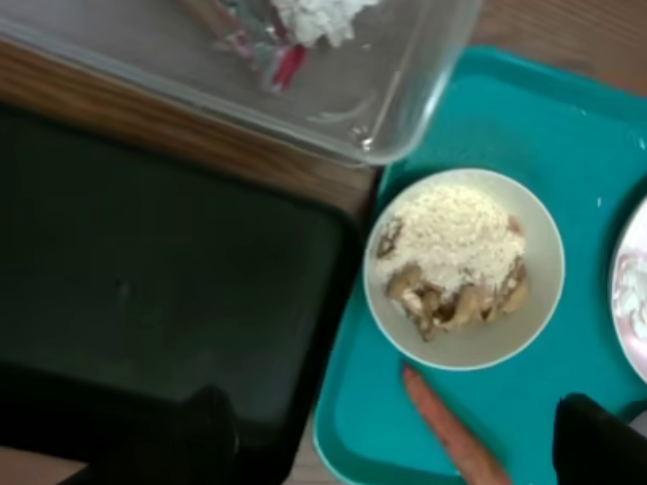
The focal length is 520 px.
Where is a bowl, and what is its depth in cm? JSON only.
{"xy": [470, 349], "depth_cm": 32.0}
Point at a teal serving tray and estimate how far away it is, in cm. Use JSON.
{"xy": [533, 124], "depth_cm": 34.1}
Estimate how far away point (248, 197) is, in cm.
32.0
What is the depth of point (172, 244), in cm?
31.8
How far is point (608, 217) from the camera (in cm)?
35.6
